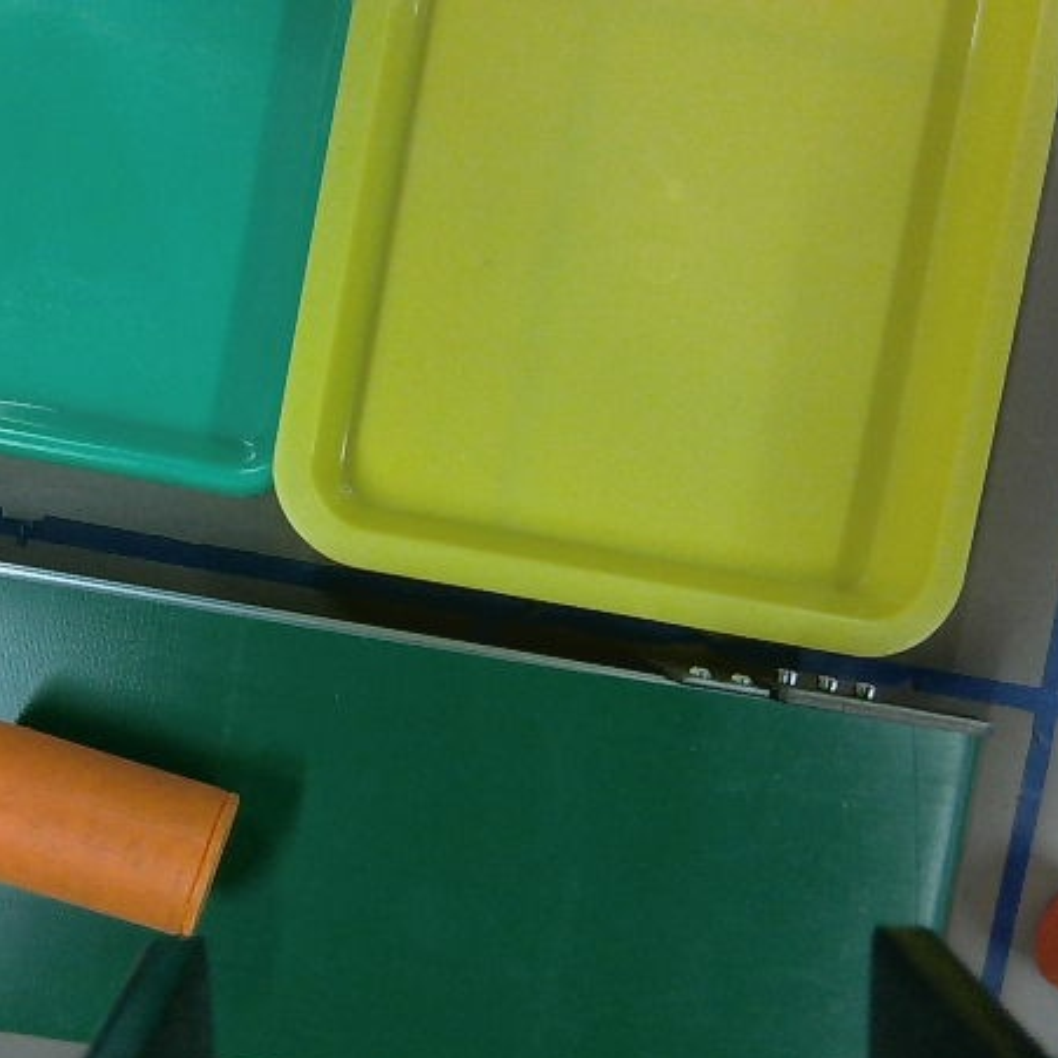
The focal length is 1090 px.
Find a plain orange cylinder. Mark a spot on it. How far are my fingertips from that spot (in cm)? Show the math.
Where the fingertips would meet: pixel (530, 956), depth ≈ 16.0 cm
Plain orange cylinder: pixel (48, 815), depth ≈ 33.0 cm
Ahead = object depth - fingertip depth = 33.0 - 16.0 = 17.0 cm
Right of the fingertips ≈ -13.3 cm
Down from the fingertips ≈ 1.9 cm
Total distance = √(ahead² + right² + down²) = √(17.0² + (-13.3)² + 1.9²) = 21.7 cm
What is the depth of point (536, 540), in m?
0.420
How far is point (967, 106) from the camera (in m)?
0.425
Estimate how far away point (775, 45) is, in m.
0.422
